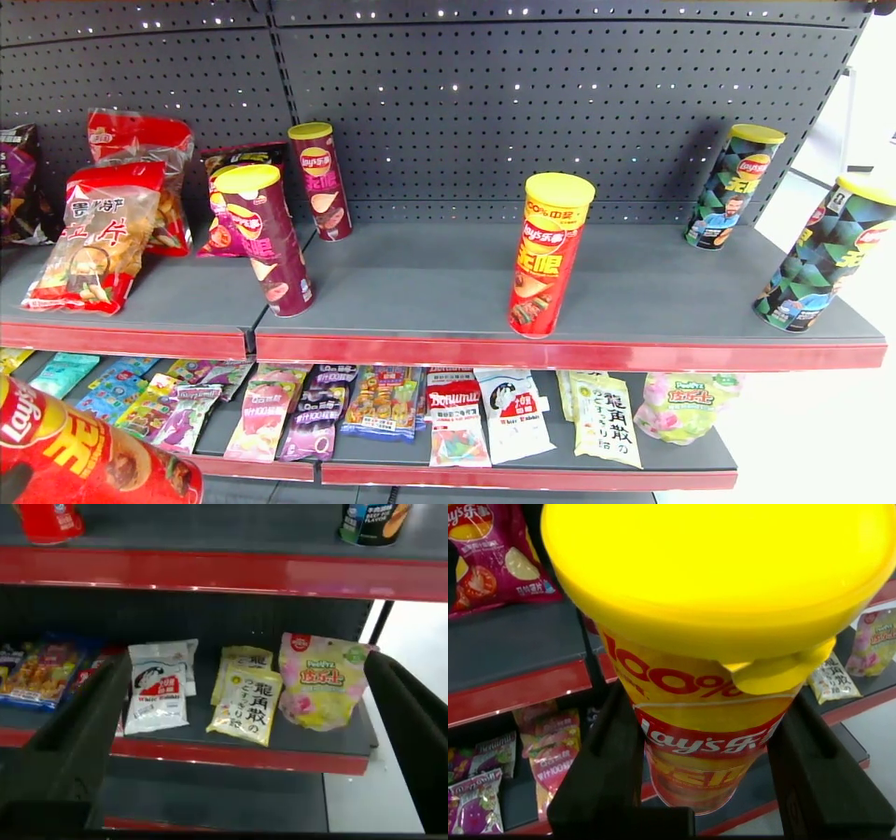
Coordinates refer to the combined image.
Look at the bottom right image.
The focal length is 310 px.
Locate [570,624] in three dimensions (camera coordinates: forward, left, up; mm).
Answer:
(444, 146, 68)

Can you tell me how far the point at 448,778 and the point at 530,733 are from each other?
20.4cm

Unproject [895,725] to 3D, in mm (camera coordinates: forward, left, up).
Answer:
(1385, -1053, -252)

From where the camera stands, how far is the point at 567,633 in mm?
429

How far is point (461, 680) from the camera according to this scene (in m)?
0.375

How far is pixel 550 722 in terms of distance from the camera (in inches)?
32.13

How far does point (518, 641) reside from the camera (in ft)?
1.398

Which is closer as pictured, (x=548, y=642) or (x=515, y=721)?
(x=548, y=642)

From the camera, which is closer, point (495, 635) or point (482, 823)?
point (495, 635)

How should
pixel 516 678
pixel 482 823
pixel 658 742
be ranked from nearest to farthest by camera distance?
pixel 658 742
pixel 516 678
pixel 482 823

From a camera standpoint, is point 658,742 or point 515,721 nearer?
point 658,742

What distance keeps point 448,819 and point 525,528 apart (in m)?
0.627

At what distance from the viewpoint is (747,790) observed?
1101mm

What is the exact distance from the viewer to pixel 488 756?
2.527ft

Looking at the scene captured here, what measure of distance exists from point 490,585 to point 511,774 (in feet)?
1.550

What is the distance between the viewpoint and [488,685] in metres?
0.368

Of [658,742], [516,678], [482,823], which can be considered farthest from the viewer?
[482,823]

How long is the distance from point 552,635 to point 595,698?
457 millimetres

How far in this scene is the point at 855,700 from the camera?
2.763ft

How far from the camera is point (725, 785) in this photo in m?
0.107

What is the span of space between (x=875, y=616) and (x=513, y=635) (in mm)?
861

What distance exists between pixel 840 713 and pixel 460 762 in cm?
101.3

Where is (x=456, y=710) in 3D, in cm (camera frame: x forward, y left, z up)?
(36.7, 25.8, -4.6)
